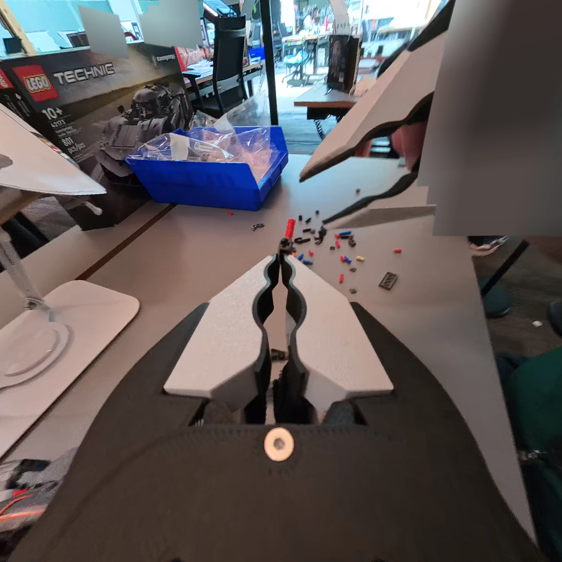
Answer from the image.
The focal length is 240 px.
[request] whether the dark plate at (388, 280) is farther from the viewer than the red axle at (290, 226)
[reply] yes
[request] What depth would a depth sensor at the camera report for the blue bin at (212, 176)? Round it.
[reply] 46 centimeters
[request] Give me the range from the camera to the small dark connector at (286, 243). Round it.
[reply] 14 centimeters
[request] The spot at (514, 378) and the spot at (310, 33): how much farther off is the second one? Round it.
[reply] 434 centimeters
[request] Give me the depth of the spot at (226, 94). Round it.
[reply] 207 centimeters
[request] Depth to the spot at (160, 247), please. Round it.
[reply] 44 centimeters
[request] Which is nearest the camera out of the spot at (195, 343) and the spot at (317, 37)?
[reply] the spot at (195, 343)
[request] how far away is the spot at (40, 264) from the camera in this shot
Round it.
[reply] 43 centimeters
